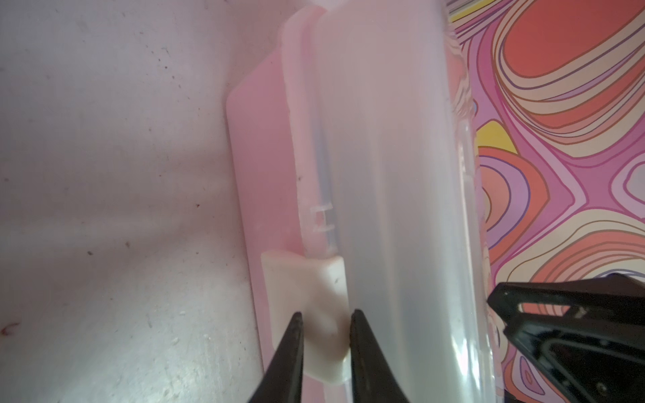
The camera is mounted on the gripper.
1. Say how far the tool tip is from the white latch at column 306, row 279.
22 millimetres
